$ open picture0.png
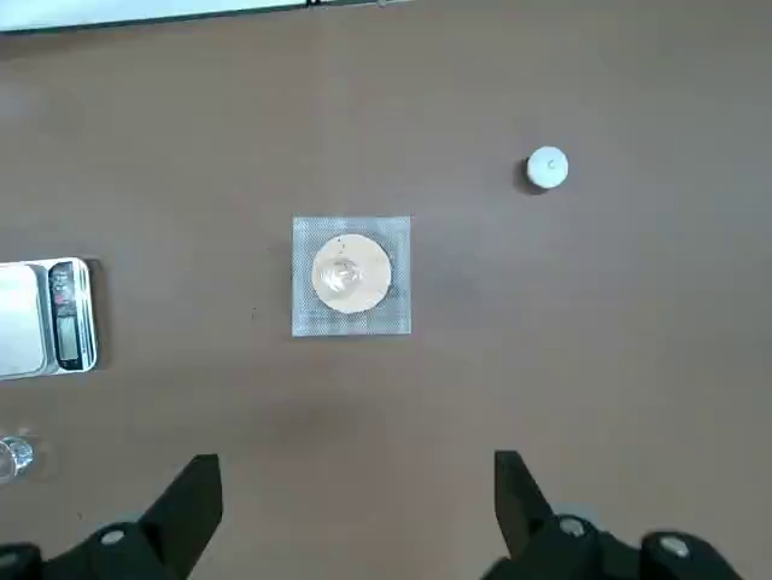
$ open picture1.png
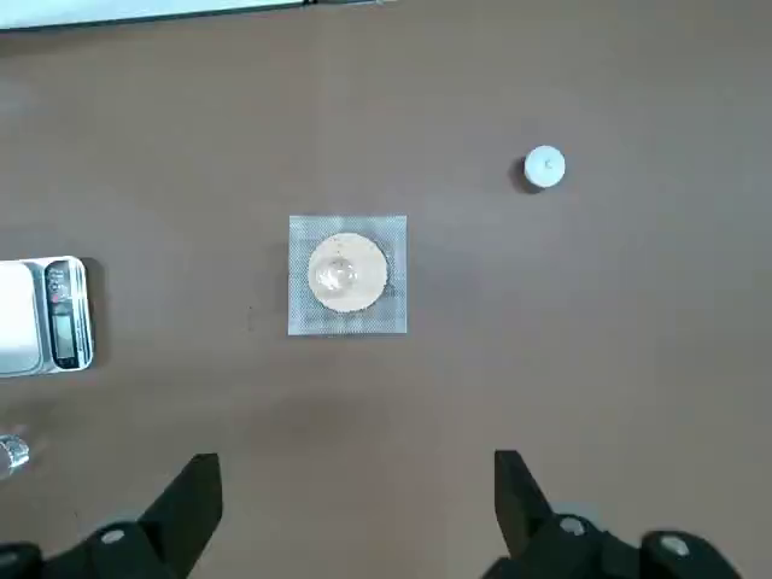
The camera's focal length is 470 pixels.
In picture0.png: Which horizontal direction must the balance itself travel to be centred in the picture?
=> right
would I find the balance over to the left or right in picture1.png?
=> left
